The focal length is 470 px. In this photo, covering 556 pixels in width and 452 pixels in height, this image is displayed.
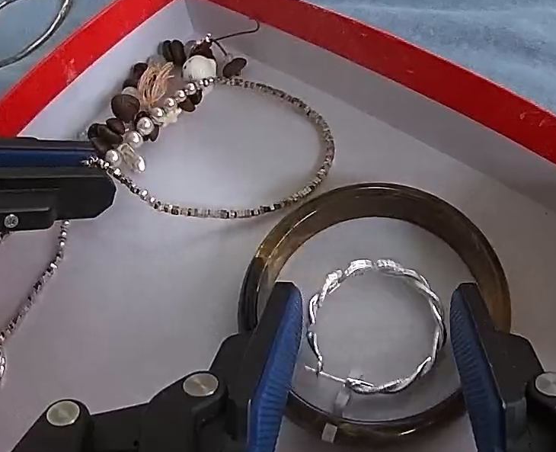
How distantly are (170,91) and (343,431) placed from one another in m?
0.128

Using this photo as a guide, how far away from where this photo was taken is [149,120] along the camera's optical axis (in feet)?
0.535

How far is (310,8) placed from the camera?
0.141 m

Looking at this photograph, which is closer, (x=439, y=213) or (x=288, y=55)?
(x=439, y=213)

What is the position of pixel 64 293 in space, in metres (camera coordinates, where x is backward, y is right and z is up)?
(-0.148, -0.074, -0.024)

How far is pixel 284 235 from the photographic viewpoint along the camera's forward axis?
13.7 cm

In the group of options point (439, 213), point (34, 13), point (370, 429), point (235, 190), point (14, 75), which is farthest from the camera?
point (34, 13)

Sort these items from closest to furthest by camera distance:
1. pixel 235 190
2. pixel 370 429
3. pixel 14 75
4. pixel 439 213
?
pixel 370 429, pixel 439 213, pixel 235 190, pixel 14 75

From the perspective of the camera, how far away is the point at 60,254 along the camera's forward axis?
0.154 m

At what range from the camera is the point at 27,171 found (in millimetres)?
128

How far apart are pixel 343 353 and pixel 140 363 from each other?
0.061m

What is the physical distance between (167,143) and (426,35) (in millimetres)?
111

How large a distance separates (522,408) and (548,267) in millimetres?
67

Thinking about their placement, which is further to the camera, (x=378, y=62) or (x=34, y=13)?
(x=34, y=13)

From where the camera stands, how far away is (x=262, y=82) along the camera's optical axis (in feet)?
0.562

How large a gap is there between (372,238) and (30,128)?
134mm

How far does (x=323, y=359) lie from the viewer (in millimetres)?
125

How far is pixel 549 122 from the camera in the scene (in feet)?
0.356

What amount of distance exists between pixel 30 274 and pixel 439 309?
13.7 cm

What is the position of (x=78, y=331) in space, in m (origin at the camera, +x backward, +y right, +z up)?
(-0.142, -0.066, -0.035)

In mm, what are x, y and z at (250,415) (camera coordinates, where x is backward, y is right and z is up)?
(-76, -6, -32)

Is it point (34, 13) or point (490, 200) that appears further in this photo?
point (34, 13)

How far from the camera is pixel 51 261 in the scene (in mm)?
154
